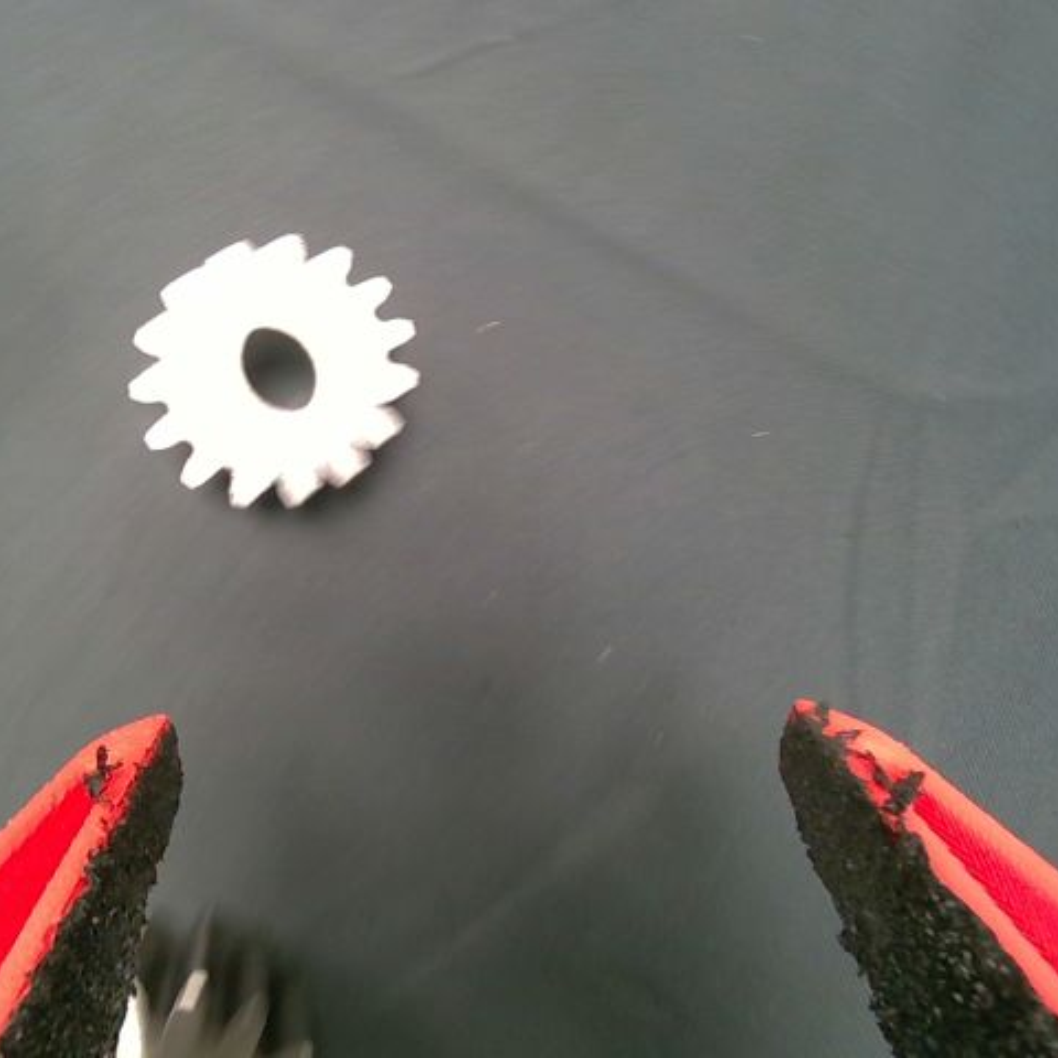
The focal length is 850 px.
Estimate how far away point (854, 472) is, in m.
0.184
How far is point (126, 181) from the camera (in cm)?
16.1
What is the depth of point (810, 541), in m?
0.182
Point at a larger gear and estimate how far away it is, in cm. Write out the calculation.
Pixel: (245, 292)
Endpoints: (184, 275), (365, 466)
Size in pixels = sqrt((365 - 184)^2 + (466 - 275)^2) = 263 px
Physical size: about 4.4 cm
Depth = focal length * physical size / size in pixels = 850 * 4.4 / 263 = 14.2 cm
